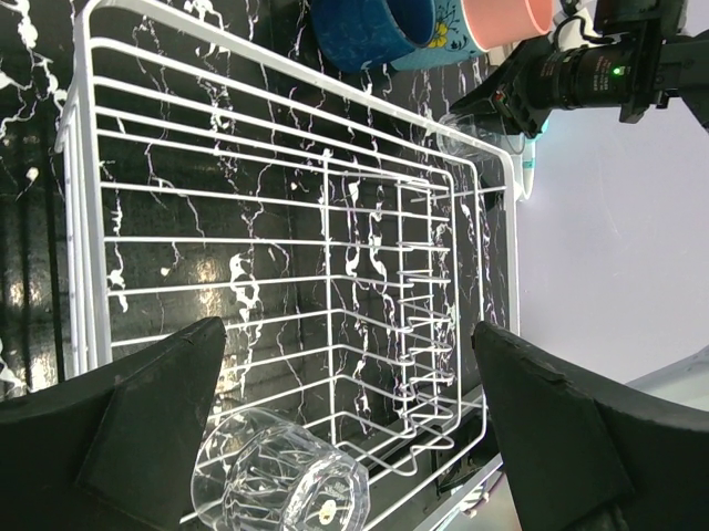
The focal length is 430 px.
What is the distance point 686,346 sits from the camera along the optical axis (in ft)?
2.260

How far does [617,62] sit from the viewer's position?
0.386m

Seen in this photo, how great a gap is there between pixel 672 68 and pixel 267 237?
36.6 cm

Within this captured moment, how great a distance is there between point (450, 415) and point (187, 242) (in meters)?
0.364

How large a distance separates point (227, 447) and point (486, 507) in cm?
49.6

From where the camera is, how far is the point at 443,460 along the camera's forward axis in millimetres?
527

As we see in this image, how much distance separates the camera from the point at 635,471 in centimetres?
6.4

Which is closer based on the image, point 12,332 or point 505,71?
point 12,332

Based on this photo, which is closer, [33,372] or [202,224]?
[33,372]

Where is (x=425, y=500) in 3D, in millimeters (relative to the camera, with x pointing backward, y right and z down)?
(-507, 83, 273)

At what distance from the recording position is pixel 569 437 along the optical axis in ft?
0.270

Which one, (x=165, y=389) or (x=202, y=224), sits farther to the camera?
(x=202, y=224)

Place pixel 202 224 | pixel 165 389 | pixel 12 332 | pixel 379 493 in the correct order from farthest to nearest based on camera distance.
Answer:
pixel 379 493, pixel 202 224, pixel 12 332, pixel 165 389

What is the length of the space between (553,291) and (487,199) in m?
0.258

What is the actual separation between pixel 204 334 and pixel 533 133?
0.479m

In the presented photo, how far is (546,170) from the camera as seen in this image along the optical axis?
2.607 feet

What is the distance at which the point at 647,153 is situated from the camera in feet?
2.274

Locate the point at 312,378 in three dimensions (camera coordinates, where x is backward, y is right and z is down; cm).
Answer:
(-38.5, -3.8, 9.8)

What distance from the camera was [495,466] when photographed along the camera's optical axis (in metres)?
0.547

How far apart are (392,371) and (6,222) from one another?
0.363 metres

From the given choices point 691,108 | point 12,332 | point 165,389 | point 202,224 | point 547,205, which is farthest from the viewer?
point 547,205

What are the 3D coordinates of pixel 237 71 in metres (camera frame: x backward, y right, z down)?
(-0.336, -0.093, -0.155)

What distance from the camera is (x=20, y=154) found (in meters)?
0.229
